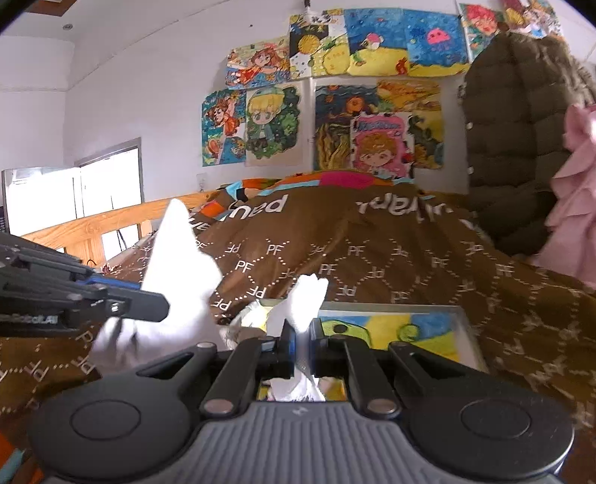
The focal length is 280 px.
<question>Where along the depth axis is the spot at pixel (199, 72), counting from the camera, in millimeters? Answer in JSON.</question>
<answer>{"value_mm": 1178}</answer>
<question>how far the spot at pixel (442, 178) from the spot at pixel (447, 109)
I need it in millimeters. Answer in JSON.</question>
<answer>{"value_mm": 285}</answer>
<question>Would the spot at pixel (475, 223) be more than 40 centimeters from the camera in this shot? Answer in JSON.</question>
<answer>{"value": true}</answer>
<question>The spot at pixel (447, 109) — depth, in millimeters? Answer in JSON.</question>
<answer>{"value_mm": 893}</answer>
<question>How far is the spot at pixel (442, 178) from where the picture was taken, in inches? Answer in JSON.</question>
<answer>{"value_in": 38.0}</answer>
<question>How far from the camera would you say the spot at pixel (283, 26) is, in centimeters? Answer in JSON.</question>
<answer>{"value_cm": 99.9}</answer>
